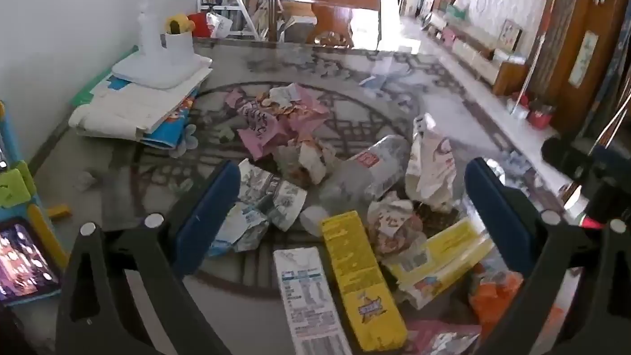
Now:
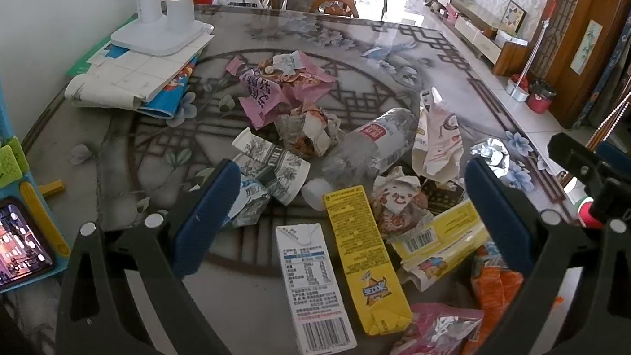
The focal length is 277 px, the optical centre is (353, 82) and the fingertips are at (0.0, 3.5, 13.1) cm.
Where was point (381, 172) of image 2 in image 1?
[377, 197]
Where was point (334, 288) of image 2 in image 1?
[330, 307]
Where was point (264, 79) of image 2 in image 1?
[261, 111]
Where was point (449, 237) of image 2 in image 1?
[444, 257]
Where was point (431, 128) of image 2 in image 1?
[424, 153]
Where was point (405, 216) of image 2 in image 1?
[399, 238]
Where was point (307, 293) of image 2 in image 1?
[305, 312]
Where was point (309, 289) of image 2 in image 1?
[306, 308]
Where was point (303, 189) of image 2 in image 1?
[300, 216]
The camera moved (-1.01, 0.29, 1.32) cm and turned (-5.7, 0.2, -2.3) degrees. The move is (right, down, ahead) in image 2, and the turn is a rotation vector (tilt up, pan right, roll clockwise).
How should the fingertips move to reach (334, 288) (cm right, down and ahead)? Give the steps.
In image 1: (330, 307)
Lens distortion: too large to triangulate
Estimated depth ≈ 15.8 cm
Right of the camera ≈ -1.4 cm
Down from the camera ≈ 14.8 cm
Offset = (right, down, depth) − fingertips = (-1.4, 14.8, 15.8) − (0.0, 3.5, 13.1) = (-1.4, 11.3, 2.7) cm
Between the fingers? no
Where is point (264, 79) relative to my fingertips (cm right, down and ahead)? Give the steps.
In image 1: (261, 111)
Lens distortion: small
Without the rotation = (261, 111) rotated by (5.7, -0.2, 2.3) degrees = (260, 80)
Parallax in x = 260 − 264 = -4 px, too small to triangulate
Estimated depth ≈ 34.6 cm
Right of the camera ≈ -11.6 cm
Down from the camera ≈ -0.5 cm
Offset = (right, down, depth) − fingertips = (-11.6, -0.5, 34.6) − (0.0, 3.5, 13.1) = (-11.6, -4.0, 21.5) cm
Between the fingers? no
